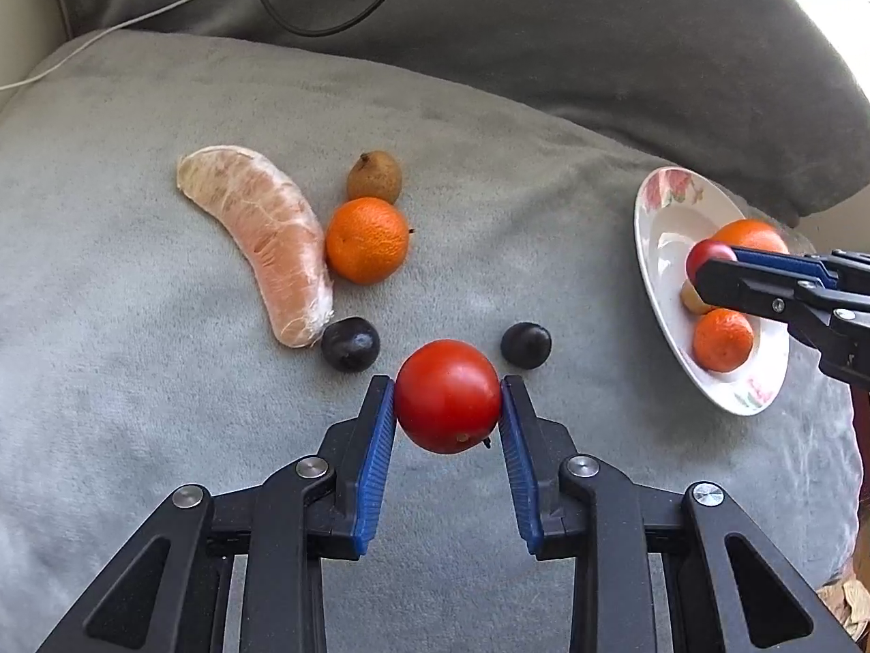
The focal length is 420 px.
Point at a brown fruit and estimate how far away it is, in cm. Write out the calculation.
Location: (374, 176)
Endpoints: (348, 174), (403, 179)
Size in the image = √((403 - 348)² + (179 - 174)²) = 55 px
Physical size ≈ 2.6 cm
Depth = focal length · physical size / size in the image = 420 · 2.6 / 55 = 19.9 cm
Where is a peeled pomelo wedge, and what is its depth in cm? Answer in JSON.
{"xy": [265, 243], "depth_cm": 16.7}
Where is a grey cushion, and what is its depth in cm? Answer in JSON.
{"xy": [115, 372], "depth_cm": 13.1}
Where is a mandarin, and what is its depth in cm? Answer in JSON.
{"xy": [367, 239], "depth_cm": 16.8}
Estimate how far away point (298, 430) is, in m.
0.153
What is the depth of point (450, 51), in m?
0.264
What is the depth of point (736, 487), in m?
0.206
